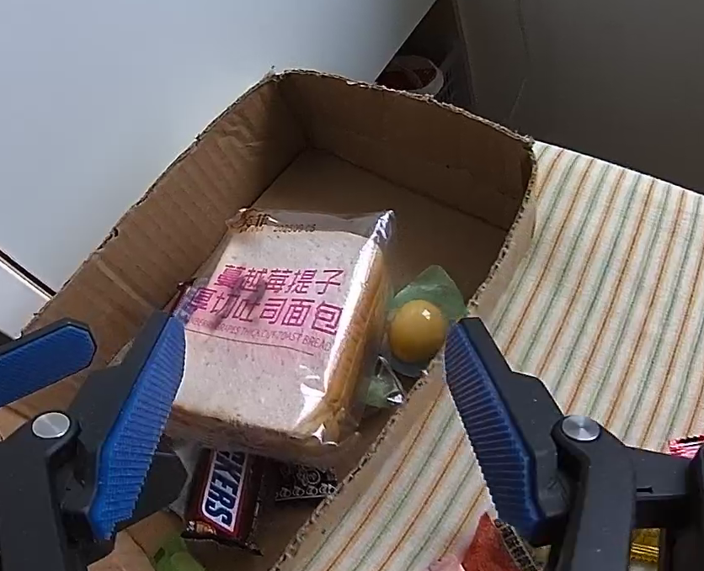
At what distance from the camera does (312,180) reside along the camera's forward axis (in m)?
0.305

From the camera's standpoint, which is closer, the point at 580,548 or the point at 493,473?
the point at 580,548

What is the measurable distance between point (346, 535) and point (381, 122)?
7.96 inches

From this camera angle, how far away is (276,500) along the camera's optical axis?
218mm

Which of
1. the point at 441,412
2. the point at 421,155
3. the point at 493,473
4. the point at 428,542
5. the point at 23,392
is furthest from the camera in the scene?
the point at 421,155

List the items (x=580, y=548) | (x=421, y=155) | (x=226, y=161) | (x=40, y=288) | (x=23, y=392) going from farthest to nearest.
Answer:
1. (x=40, y=288)
2. (x=226, y=161)
3. (x=421, y=155)
4. (x=23, y=392)
5. (x=580, y=548)

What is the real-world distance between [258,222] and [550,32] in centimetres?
55.4

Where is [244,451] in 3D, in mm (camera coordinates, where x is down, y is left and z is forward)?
(68, 42, 200)

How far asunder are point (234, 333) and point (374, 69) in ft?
1.326

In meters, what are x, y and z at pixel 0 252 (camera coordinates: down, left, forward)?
(-0.012, 0.218, 0.270)

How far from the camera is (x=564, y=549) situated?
0.059m

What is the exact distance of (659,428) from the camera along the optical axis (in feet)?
0.628

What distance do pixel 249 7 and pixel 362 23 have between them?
0.518 ft

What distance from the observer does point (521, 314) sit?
0.235 meters

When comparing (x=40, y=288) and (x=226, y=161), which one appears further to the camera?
(x=40, y=288)

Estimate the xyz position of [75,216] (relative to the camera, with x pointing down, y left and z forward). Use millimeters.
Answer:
(-40, 182, 307)

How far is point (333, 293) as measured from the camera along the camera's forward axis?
0.681 ft

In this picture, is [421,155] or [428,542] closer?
[428,542]

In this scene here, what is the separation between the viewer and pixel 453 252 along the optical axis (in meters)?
0.257

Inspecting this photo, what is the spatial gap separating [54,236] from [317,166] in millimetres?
180

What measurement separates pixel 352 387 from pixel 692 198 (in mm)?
200

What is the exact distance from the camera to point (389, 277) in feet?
0.772

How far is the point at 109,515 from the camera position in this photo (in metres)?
0.070
